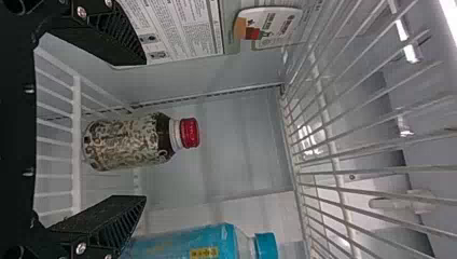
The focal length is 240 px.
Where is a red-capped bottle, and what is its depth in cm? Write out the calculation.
Pixel: (138, 142)
Opposite edges: (84, 148), (198, 132)
Size in pixels = √((198 - 84)² + (148 - 132)²) = 115 px
True size ≈ 12.9 cm
Depth = focal length × true size / size in pixels = 240 × 12.9 / 115 = 26.9 cm
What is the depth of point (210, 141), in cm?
43.8
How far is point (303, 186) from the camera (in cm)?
38.5
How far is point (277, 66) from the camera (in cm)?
35.5
